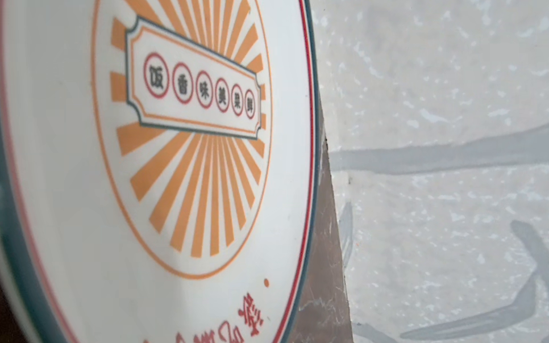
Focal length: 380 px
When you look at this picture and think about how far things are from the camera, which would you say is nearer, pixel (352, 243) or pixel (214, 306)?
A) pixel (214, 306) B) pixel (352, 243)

A

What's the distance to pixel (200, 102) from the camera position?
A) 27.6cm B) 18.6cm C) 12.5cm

C

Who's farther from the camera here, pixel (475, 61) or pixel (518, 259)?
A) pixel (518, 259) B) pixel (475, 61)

A

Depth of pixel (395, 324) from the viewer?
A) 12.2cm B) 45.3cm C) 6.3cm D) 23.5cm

B

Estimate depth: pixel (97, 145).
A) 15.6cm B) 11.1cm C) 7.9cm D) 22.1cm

C

